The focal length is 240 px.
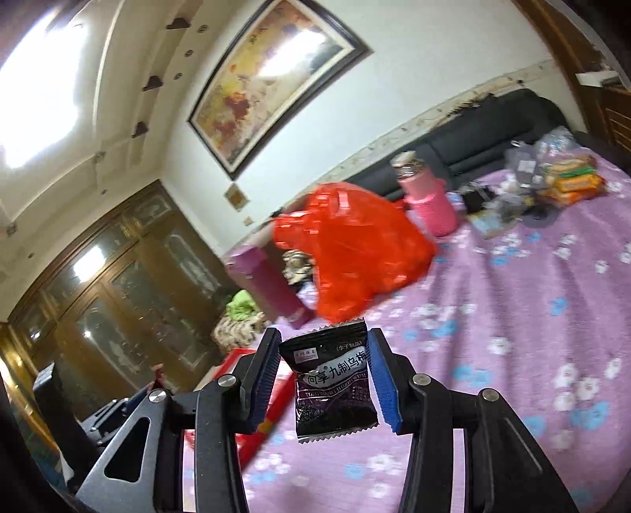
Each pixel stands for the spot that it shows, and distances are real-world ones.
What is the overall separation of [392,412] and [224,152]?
108.23 inches

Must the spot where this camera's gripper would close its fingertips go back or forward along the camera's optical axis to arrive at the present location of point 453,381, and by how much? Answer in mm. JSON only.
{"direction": "forward", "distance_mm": 90}

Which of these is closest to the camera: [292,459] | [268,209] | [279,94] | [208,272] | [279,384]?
[292,459]

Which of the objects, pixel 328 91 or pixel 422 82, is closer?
pixel 422 82

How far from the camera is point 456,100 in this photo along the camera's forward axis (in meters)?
1.080

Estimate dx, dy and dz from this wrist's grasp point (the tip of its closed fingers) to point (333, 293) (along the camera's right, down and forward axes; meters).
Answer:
(0.019, 0.003, 0.320)

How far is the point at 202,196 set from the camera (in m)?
2.866

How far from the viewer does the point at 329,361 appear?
0.117m

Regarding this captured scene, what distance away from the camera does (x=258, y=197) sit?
2439 millimetres

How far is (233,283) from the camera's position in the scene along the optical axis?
3.568 metres

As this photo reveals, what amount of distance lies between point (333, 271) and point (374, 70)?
1585 millimetres

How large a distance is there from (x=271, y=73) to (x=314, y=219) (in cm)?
189.7

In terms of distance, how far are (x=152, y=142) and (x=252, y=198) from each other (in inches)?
69.38

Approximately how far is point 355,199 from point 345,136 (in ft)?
4.849

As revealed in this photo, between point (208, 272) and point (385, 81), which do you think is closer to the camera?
point (385, 81)

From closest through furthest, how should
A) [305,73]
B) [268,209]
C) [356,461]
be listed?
[356,461]
[305,73]
[268,209]

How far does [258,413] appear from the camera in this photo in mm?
70

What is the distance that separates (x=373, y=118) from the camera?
4.734 feet

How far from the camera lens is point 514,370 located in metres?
0.171

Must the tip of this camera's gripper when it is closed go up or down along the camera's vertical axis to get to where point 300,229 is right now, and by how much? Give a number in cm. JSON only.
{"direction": "up", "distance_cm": 11.0}

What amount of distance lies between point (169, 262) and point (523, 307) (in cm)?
361.7

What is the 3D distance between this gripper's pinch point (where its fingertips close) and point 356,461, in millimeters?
194

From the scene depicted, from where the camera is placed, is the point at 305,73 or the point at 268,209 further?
the point at 268,209

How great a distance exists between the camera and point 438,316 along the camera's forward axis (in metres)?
0.305

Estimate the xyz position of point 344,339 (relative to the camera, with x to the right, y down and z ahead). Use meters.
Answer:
(0.011, 0.034, 0.119)

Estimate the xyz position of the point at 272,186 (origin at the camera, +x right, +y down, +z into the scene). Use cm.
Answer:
(-49.2, -84.5, 226.5)

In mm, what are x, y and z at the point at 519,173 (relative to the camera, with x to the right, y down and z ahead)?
(329, -164, 278)
